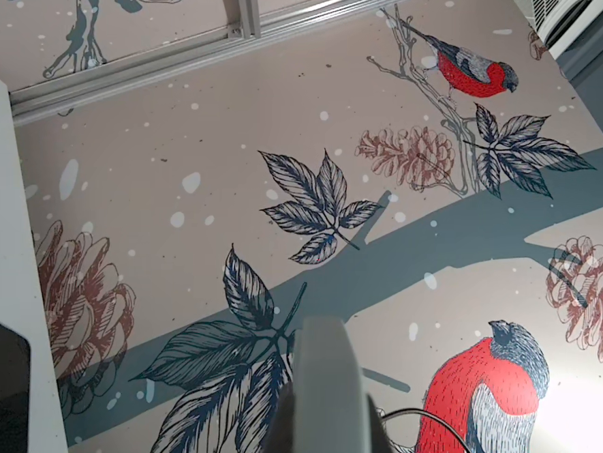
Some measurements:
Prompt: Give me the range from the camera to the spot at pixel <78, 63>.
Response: Roughly 773 millimetres from the viewpoint.

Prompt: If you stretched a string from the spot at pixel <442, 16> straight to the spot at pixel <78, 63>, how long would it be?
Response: Best guess: 673 millimetres.

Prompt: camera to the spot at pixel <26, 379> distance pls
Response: The camera is 571 millimetres from the spot at pixel <26, 379>.

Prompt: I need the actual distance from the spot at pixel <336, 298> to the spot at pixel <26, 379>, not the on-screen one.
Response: Roughly 407 millimetres.

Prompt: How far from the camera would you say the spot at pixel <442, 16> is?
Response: I'd say 844 millimetres.

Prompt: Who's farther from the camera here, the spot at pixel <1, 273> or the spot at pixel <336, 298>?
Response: The spot at pixel <336, 298> is more distant.

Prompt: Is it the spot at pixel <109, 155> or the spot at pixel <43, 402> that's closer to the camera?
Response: Looks like the spot at pixel <43, 402>.

